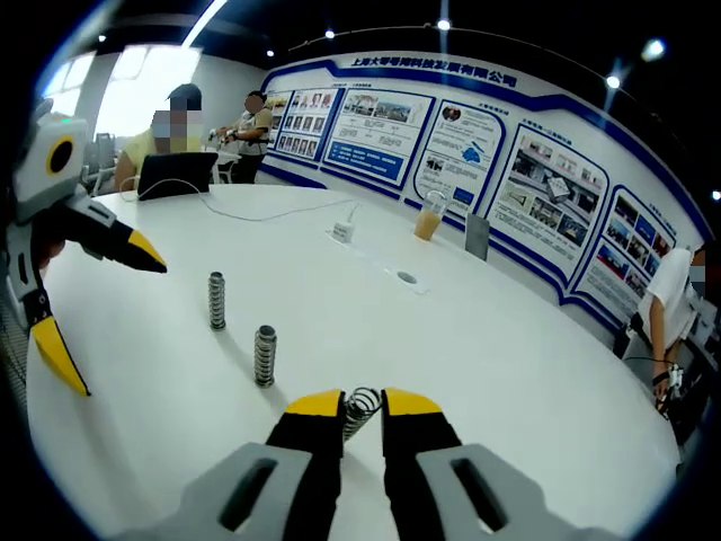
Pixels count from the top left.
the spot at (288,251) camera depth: 0.385m
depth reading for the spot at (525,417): 0.203m
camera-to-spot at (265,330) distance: 0.144m
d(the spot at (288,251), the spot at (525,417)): 0.431m
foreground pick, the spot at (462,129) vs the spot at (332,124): the spot at (462,129)
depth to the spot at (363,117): 2.244m
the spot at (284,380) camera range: 0.177m
